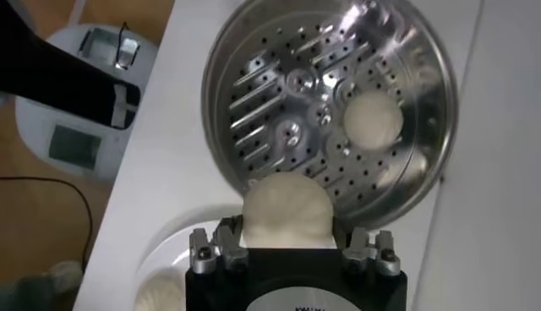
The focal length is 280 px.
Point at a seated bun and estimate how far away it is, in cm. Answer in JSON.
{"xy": [370, 121], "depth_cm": 35.0}
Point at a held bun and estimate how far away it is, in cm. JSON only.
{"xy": [287, 211], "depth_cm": 21.7}
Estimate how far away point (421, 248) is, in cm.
52.8
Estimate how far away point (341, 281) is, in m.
0.140
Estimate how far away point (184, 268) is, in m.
0.486
